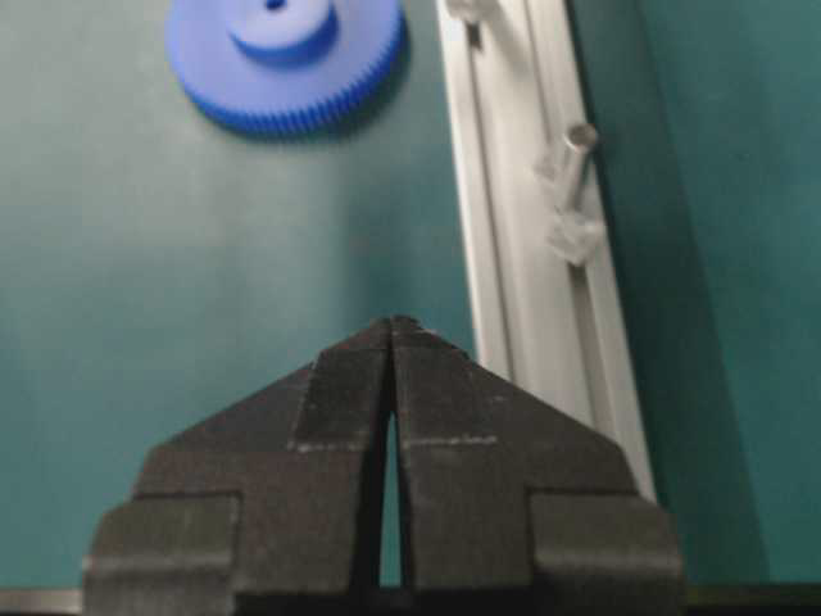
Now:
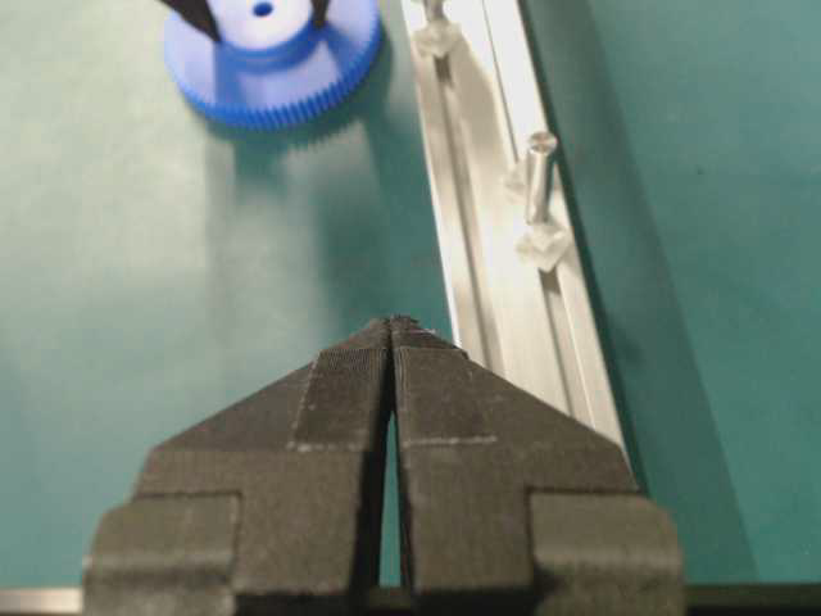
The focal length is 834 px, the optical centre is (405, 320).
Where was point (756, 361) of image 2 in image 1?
[787, 364]
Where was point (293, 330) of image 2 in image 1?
[306, 311]
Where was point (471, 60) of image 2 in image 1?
[502, 24]
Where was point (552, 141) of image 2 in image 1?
[590, 134]
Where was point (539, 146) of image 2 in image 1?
[576, 140]
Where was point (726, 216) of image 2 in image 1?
[766, 205]
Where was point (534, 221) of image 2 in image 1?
[565, 210]
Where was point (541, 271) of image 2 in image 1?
[570, 263]
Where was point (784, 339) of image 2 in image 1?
[818, 342]
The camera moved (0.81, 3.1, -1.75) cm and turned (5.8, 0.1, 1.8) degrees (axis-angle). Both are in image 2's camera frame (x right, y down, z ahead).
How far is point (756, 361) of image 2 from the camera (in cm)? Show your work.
Same point in image 1: (787, 364)
Lens distortion: small
Without the rotation = (787, 364) rotated by (-5.8, -0.1, -1.8) degrees = (792, 437)
Shift in y = 437 - 361 = 76 px
Pixels from centre = 437 - 320 = 117 px
Depth = (focal length * move down - pixels from centre * move ahead) / shift = (834 * 3.1 - 117 * (-1.75)) / 76 = (2585.4 - (-204.75)) / 76 = 2790.15 / 76 = 36.7 cm
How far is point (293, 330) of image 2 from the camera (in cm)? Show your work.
Same point in image 1: (306, 311)
Lens distortion: small
Without the rotation = (306, 311) rotated by (-5.8, -0.1, -1.8) degrees = (305, 399)
Shift in y = 399 - 330 = 69 px
Pixels from centre = 399 - 320 = 79 px
Depth = (focal length * move down - pixels from centre * move ahead) / shift = (834 * 3.1 - 79 * (-1.75)) / 69 = (2585.4 - (-138.25)) / 69 = 2723.65 / 69 = 39.5 cm
